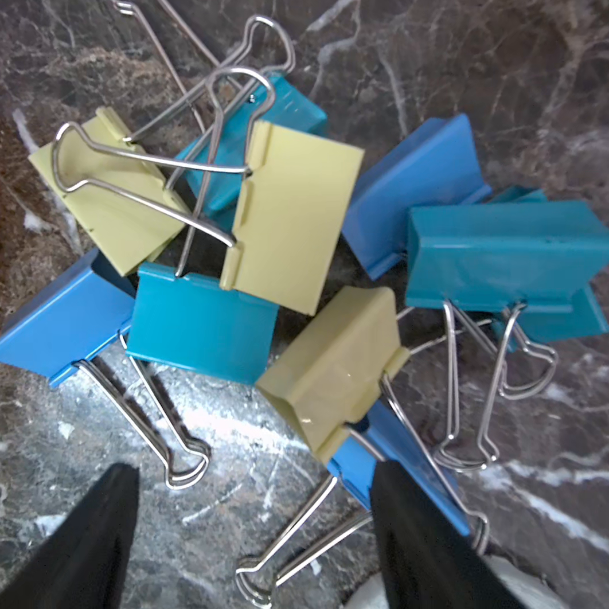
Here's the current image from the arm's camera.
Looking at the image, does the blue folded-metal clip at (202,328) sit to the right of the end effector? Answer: nope
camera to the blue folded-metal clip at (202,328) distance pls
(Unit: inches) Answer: Estimated at 5.4 in.
